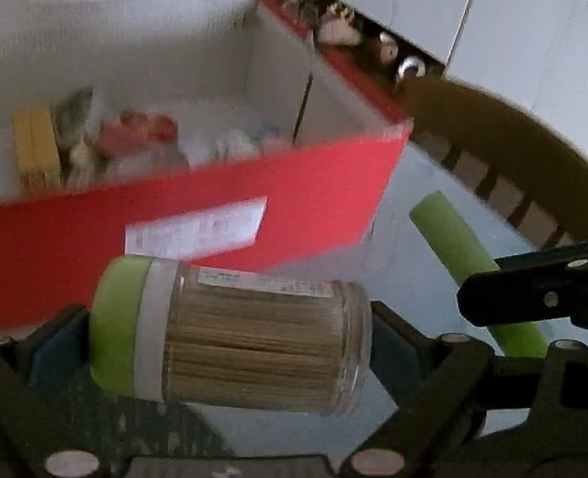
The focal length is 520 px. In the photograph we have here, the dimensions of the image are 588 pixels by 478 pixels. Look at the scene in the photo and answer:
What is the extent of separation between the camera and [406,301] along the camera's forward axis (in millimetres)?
347

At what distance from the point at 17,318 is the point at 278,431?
154 millimetres

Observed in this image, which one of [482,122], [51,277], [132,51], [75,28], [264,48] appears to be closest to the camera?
[51,277]

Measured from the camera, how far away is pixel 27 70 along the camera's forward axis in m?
0.345

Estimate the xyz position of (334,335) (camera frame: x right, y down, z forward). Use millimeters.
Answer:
(10, 24, 130)

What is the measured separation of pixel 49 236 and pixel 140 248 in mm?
51

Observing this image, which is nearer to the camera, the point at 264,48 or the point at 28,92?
the point at 28,92

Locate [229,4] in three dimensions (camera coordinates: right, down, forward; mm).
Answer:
(-50, -193, 396)

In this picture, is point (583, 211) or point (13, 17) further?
point (583, 211)

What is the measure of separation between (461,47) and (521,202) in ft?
5.089

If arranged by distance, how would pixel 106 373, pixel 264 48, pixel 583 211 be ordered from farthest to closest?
pixel 583 211
pixel 264 48
pixel 106 373

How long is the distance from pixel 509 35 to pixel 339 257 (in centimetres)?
171.8

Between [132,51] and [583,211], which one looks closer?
[132,51]

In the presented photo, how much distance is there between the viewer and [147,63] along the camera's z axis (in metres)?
0.399

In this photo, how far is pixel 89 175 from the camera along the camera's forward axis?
33.4 cm

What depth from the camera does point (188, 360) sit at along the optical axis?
0.123m

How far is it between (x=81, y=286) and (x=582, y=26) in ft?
5.909

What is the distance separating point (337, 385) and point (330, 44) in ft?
7.661

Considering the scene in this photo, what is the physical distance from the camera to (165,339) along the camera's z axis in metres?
0.122

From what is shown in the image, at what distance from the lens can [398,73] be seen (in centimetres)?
210.1

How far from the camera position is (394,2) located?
2016mm

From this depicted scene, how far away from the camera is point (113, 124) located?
1.127ft

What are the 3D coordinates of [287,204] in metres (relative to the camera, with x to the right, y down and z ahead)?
(-0.003, -0.019, 0.289)
